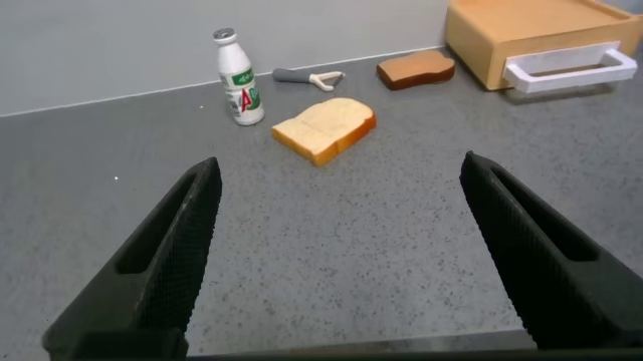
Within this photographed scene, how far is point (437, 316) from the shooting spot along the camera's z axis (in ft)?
0.866

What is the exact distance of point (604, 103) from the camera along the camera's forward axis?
435 mm

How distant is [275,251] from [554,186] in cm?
30.6

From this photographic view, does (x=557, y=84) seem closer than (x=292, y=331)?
No

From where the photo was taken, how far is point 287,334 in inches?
10.68

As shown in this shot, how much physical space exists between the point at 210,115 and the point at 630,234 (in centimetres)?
58.2

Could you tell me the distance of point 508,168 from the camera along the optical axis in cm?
37.4

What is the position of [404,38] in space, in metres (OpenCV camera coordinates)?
(0.177, -0.280, 0.642)

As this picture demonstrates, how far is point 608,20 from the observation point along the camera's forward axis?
0.461m

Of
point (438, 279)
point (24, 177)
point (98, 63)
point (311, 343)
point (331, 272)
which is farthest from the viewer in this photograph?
point (98, 63)

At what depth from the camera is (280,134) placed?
473 mm

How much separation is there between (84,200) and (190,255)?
1.530 ft

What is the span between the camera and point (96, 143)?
57.1 cm

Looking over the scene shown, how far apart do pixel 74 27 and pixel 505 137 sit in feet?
2.566

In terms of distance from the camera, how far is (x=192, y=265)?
3.55 inches

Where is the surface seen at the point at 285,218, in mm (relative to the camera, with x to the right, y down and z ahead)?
(-34, 44, 371)

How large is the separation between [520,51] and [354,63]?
0.972 ft

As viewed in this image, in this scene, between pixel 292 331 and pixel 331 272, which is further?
pixel 331 272

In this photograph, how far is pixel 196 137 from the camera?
53.4 centimetres

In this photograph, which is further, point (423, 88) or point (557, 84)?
point (423, 88)

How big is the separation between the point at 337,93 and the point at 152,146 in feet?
1.064

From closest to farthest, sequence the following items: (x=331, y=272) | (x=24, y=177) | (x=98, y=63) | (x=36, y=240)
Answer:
(x=331, y=272), (x=36, y=240), (x=24, y=177), (x=98, y=63)

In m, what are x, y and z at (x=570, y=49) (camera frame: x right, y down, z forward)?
(0.357, -0.182, 0.450)
